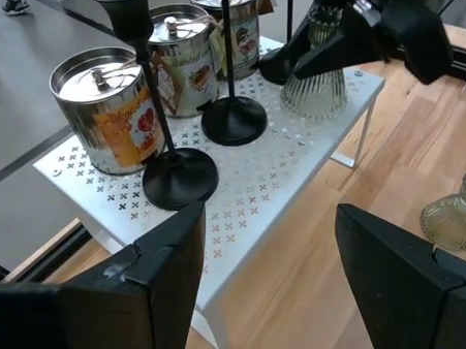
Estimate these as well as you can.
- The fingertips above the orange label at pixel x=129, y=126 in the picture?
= no
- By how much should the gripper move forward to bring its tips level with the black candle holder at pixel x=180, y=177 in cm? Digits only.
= 17.3
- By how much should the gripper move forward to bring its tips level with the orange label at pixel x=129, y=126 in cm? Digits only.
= 18.1
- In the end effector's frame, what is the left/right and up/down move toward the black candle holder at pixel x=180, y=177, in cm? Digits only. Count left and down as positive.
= [+6.3, +5.3]
